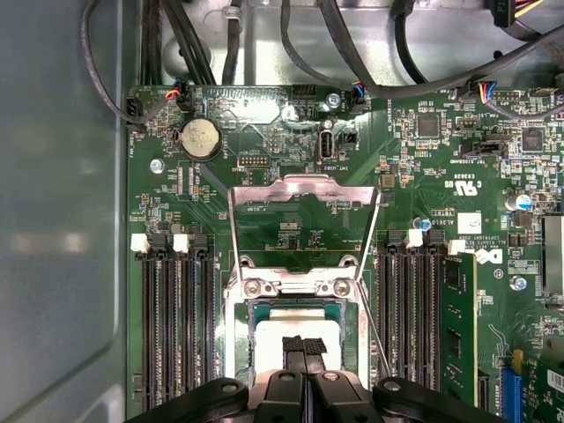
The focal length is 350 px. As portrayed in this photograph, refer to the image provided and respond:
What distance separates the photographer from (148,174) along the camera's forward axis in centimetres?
18.6

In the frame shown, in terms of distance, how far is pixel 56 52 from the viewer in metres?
0.132

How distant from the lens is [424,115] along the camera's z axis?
18.9 centimetres

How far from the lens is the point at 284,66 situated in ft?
0.664

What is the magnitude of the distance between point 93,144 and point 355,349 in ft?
0.541

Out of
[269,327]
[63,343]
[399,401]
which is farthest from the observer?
[269,327]

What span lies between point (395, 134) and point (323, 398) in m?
0.141

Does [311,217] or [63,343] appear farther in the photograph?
[311,217]

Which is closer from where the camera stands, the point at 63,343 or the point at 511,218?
the point at 63,343

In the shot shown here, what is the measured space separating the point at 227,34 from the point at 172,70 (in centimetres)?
3.9

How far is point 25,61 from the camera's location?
115 mm

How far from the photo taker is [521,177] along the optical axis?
18.9cm

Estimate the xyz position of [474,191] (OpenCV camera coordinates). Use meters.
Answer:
(0.105, -0.013, 0.189)

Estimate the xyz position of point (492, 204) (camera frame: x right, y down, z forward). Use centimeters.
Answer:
(11.5, -0.6, 18.9)

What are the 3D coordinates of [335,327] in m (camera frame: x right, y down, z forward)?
(0.027, 0.057, 0.177)

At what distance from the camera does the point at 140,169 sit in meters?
0.186

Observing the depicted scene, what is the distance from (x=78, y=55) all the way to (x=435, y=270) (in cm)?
19.6

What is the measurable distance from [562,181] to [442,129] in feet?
0.237

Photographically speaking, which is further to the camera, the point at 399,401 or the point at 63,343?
the point at 63,343

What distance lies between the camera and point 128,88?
0.610 feet

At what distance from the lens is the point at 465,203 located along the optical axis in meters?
0.189

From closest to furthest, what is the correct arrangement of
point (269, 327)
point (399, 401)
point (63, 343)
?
point (399, 401)
point (63, 343)
point (269, 327)

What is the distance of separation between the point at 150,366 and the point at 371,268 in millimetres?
128
